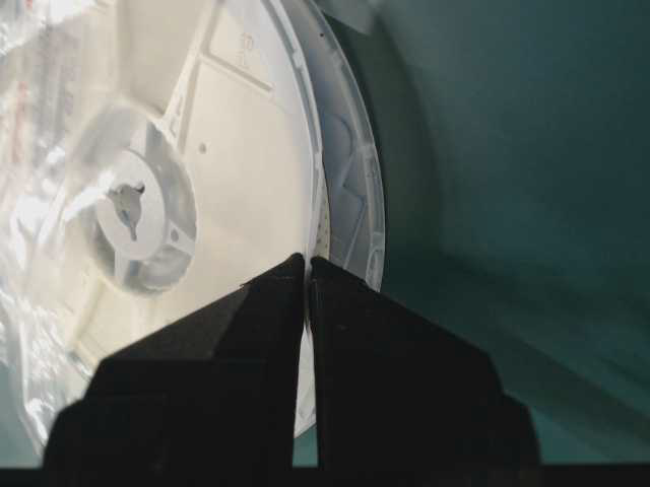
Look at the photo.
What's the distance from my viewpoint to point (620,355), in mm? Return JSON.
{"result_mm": 133}
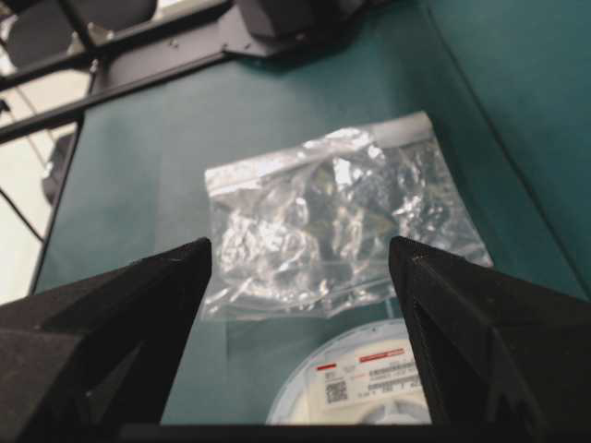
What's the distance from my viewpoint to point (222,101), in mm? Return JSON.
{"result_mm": 725}
